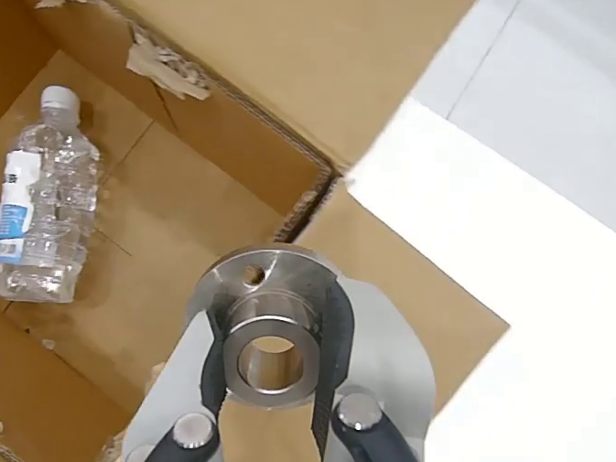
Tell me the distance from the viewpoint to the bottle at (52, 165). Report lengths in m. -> 0.356
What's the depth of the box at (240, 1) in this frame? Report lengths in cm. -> 23.0
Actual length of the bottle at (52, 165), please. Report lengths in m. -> 0.180
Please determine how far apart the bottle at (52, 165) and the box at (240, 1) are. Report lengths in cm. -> 21.7
